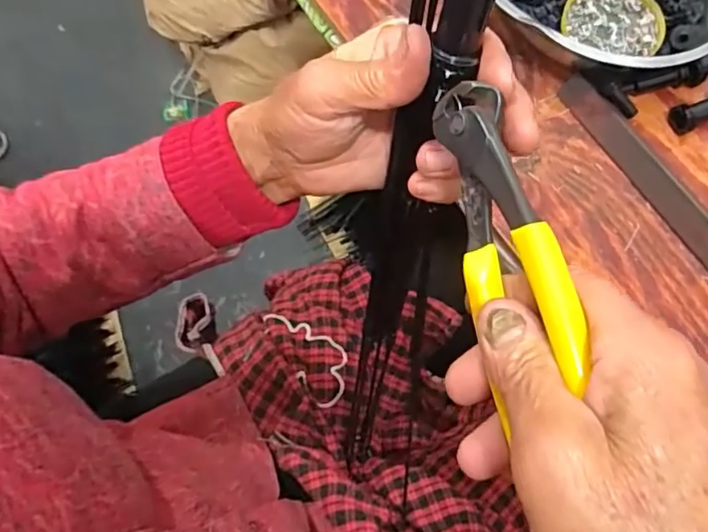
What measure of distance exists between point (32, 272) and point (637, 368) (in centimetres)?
32.2

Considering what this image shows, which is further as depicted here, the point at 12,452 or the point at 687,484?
the point at 12,452

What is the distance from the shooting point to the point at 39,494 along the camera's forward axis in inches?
9.10

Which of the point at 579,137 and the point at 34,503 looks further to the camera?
the point at 579,137

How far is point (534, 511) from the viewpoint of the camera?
15.1 centimetres

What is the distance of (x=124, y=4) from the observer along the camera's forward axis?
5.348 ft

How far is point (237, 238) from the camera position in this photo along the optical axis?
343mm

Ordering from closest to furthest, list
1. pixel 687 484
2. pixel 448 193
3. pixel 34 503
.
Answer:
1. pixel 687 484
2. pixel 34 503
3. pixel 448 193

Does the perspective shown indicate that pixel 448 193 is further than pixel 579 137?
No

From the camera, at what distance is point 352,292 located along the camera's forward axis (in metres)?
0.628

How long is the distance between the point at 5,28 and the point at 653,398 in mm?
1975

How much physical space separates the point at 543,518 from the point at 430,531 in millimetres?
396

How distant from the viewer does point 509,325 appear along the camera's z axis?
0.627ft

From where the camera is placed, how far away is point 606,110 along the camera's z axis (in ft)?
1.487

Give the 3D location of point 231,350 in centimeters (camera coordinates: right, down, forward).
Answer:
(-11.5, 8.1, 59.7)

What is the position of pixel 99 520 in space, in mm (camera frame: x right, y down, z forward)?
(-96, 97, 247)

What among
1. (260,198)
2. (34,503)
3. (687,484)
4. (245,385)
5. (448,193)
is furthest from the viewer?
(245,385)

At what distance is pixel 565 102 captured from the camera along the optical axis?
470 millimetres

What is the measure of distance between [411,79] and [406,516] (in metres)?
0.418

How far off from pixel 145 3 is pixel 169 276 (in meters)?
0.960

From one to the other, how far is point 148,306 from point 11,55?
2.861ft

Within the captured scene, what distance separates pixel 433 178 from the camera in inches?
9.94

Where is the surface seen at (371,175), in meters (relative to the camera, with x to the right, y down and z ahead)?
(0.011, -0.047, 0.298)
